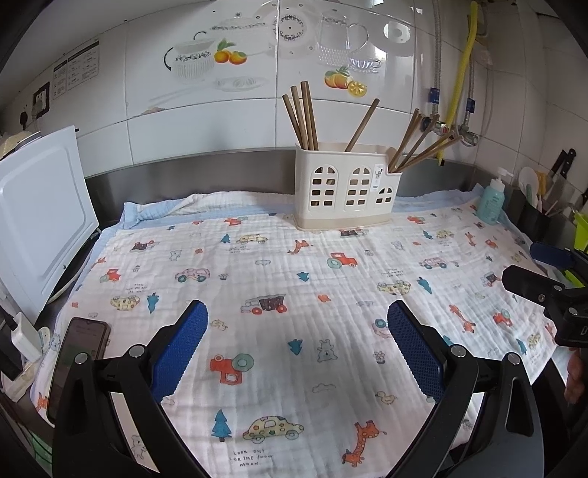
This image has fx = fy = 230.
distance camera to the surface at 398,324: 8.8 centimeters
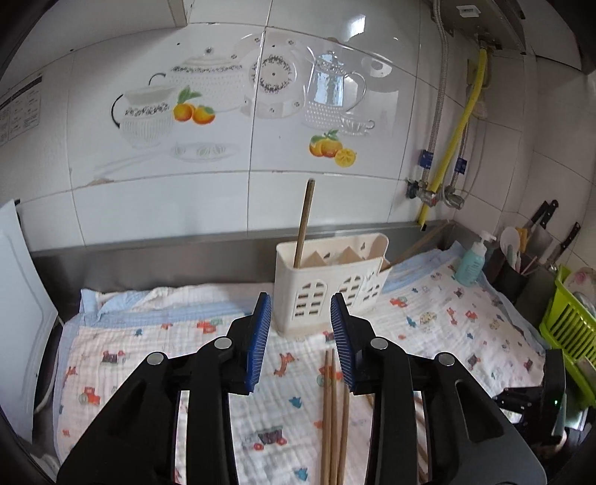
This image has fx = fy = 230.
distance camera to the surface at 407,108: 39.3 centimeters
